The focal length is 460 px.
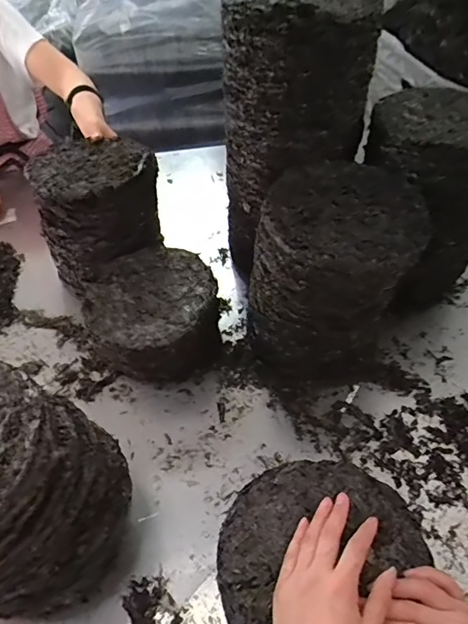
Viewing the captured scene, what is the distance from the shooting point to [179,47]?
1393 millimetres

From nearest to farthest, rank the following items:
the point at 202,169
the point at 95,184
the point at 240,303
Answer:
the point at 95,184, the point at 240,303, the point at 202,169

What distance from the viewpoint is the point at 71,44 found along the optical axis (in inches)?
60.81

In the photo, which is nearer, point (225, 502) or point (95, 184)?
point (225, 502)

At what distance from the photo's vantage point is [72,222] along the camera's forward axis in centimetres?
71.5

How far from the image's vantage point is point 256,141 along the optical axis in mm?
628

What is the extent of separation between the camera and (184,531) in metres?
0.577

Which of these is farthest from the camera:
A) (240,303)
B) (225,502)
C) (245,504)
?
(240,303)

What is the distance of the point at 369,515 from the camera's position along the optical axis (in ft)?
1.513

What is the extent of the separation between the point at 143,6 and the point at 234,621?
1.583m

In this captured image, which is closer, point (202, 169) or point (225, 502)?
point (225, 502)

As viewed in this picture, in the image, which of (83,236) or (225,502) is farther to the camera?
(83,236)

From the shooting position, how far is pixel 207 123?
150.8 cm

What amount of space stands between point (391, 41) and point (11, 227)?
988 millimetres

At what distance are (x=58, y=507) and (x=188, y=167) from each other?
2.726 feet

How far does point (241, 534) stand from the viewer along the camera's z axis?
461 millimetres

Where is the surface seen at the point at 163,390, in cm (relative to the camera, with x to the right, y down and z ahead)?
(-10.9, 12.2, 71.3)

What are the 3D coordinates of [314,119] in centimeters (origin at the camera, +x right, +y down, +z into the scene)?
(10.2, -24.4, 58.2)

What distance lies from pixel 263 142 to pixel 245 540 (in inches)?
19.07

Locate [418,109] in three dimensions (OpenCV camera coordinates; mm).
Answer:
(246, -269, 611)

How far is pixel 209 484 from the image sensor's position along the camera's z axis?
2.013 ft

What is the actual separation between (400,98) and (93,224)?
1.604ft

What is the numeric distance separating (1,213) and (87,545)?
2.658ft
